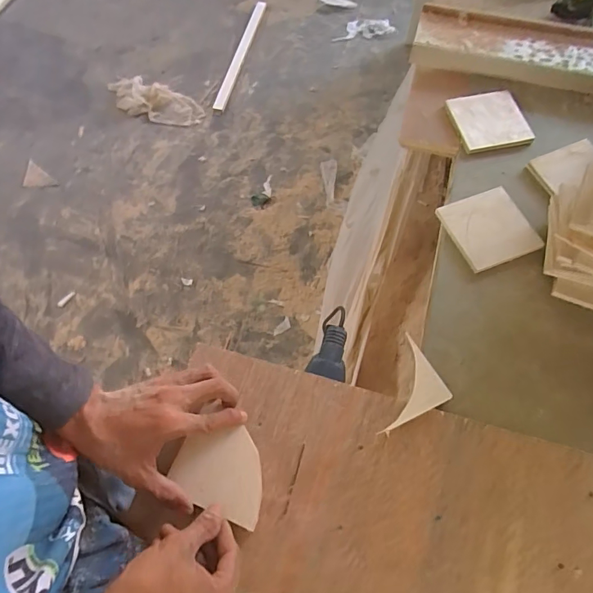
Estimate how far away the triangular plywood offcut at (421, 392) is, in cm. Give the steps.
Edges: (407, 332), (380, 433)
Real size ≈ 11.4 cm
Size in pixels = √((407 − 380)² + (433 − 332)²) = 105 px
Focal length ≈ 450 px
Distance = focal length × real size / size in pixels = 450 × 11.4 / 105 = 48.9 cm
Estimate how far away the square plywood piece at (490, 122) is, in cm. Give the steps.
Edges: (446, 100), (534, 137)
Real size ≈ 13.7 cm
Size in pixels = √((534 − 446)² + (137 − 100)²) = 95 px
Distance = focal length × real size / size in pixels = 450 × 13.7 / 95 = 64.9 cm
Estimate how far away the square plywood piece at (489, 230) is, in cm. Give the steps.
Edges: (436, 209), (543, 246)
Real size ≈ 14.5 cm
Size in pixels = √((543 − 436)² + (246 − 209)²) = 113 px
Distance = focal length × real size / size in pixels = 450 × 14.5 / 113 = 57.7 cm
